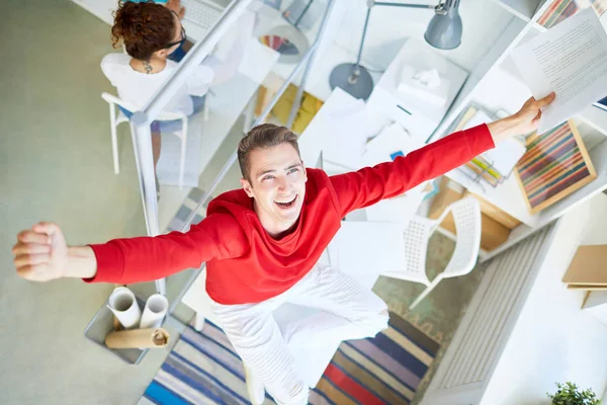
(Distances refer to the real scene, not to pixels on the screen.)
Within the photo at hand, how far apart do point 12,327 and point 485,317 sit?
2.23m

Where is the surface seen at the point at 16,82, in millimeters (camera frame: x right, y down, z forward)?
(-1646, -688, 2803)

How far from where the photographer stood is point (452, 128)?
8.11ft

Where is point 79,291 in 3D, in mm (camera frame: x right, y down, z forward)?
(-1091, 431, 2377)

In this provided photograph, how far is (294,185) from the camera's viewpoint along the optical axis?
1.40m

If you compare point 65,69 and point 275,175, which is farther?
point 65,69

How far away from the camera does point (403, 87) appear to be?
2.25 meters

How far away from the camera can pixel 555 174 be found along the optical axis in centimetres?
238

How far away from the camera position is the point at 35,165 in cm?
259

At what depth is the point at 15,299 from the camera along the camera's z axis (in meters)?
2.28

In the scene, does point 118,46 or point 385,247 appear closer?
point 385,247

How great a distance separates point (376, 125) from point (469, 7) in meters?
0.64

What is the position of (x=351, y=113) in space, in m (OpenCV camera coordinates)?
(0.23, -0.41, 2.29)

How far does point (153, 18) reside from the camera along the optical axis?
177 cm

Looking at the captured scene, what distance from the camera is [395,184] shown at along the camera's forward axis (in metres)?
1.59

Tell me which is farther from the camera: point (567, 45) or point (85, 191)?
point (85, 191)

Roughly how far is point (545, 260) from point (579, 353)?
1.34 feet

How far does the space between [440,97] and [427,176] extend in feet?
2.61

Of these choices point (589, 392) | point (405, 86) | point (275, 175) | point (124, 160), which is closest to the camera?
point (275, 175)

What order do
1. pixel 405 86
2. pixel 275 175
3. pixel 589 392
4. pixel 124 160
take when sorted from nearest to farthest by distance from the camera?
pixel 275 175, pixel 589 392, pixel 405 86, pixel 124 160

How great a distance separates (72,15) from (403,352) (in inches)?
114

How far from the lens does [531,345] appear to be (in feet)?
6.68

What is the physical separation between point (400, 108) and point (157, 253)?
4.81 feet
